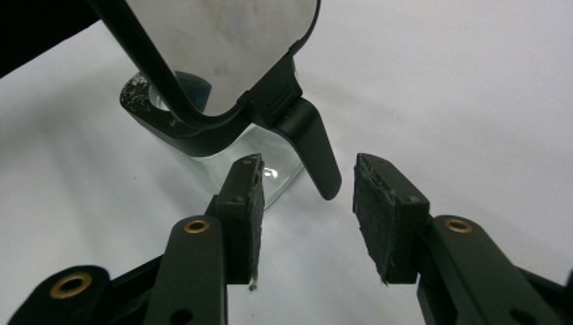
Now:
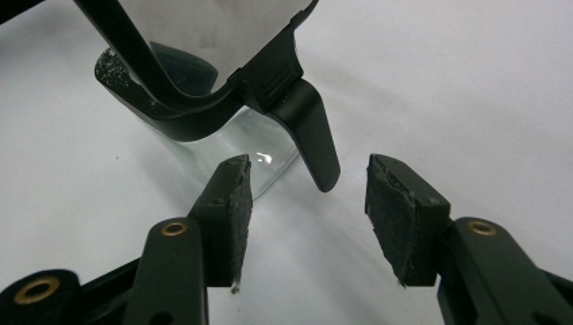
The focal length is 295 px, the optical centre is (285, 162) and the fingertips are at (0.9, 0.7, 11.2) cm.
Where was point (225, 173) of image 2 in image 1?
[240, 171]
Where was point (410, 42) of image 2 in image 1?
[404, 60]
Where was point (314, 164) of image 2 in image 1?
[316, 174]
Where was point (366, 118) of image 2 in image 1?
[364, 131]
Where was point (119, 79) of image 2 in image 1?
[142, 105]
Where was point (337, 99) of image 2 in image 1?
[336, 115]
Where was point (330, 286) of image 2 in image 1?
[337, 288]
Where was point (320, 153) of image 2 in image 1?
[322, 164]
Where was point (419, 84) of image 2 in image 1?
[414, 98]
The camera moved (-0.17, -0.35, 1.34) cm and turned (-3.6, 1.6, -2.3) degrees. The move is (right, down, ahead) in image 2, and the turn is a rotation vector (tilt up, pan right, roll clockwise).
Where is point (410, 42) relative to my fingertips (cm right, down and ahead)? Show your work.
Match in image 1: (404, 60)
Lens distortion: small
With the camera's turn undone = (404, 60) rotated by (3.6, -1.6, 2.3) degrees = (402, 45)
Shift in x = 402 - 410 = -8 px, too small to triangulate
Depth by eye: about 21.0 cm
Right of the camera = (x - centre x) * depth / focal length = (410 - 285) * 21.0 / 295 = 8.9 cm
Down from the camera = (y - centre y) * depth / focal length = (42 - 162) * 21.0 / 295 = -8.5 cm
Offset = (right, down, depth) - fingertips = (8.9, -8.5, 21.0) - (0.9, 0.7, 11.2) = (8.0, -9.2, 9.8) cm
If I closed now, would that point be between the fingertips? no
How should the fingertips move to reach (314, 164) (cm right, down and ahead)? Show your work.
Match in image 1: (316, 174)
Lens distortion: small
With the camera's turn undone = (316, 174) rotated by (3.6, -1.6, 2.3) degrees = (308, 157)
Shift in y = 157 - 164 = -7 px, too small to triangulate
Depth by eye: about 12.1 cm
Right of the camera = (x - centre x) * depth / focal length = (314 - 285) * 12.1 / 295 = 1.2 cm
Down from the camera = (y - centre y) * depth / focal length = (164 - 162) * 12.1 / 295 = 0.1 cm
Offset = (right, down, depth) - fingertips = (1.2, 0.1, 12.1) - (0.9, 0.7, 11.2) = (0.3, -0.6, 0.9) cm
If I closed now, would that point be between the fingertips? maybe
